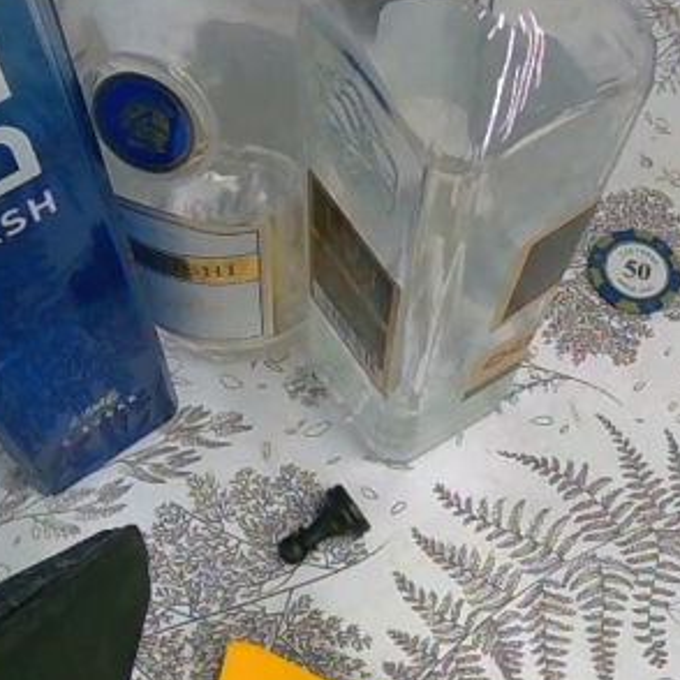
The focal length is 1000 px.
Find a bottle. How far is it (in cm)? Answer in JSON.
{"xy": [475, 33], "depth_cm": 19.8}
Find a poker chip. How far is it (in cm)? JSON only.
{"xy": [630, 257], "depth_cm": 42.2}
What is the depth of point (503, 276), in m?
0.266
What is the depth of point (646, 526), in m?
0.380
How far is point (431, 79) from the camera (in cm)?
20.4
